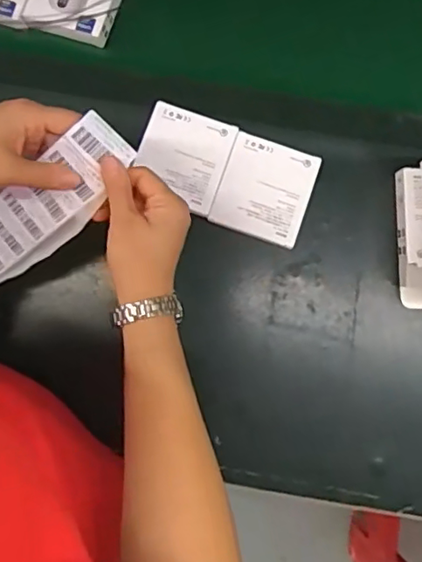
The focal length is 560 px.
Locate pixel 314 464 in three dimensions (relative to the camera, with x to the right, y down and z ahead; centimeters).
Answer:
(9.8, 16.6, 57.1)

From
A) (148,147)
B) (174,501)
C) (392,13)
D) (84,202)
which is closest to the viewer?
(174,501)

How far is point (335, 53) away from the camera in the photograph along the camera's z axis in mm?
690

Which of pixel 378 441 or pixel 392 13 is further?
pixel 392 13

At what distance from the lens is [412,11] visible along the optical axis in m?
0.643

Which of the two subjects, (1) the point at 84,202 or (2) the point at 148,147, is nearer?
(1) the point at 84,202

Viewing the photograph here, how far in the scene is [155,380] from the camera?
41.5 centimetres

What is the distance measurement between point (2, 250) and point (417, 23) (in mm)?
552

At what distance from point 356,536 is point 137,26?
1091 mm

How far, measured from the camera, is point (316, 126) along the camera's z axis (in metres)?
0.566

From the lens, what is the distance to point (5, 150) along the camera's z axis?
0.392 m

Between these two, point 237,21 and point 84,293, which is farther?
point 237,21

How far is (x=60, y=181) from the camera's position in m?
0.423

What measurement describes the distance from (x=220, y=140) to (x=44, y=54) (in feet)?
0.726

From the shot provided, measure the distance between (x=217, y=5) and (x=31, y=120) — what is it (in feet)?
1.244

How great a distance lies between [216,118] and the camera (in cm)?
54.9

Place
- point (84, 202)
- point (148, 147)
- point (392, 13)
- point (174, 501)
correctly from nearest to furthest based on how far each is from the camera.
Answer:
point (174, 501), point (84, 202), point (148, 147), point (392, 13)

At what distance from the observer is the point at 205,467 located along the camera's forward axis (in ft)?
1.310

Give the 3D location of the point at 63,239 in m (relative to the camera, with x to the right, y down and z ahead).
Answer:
(-0.121, -0.037, 0.464)

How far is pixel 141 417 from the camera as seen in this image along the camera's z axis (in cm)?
41.3

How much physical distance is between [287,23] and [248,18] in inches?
2.08

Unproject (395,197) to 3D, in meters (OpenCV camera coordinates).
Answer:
(0.192, -0.089, 0.574)

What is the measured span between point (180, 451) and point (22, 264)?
0.216 meters
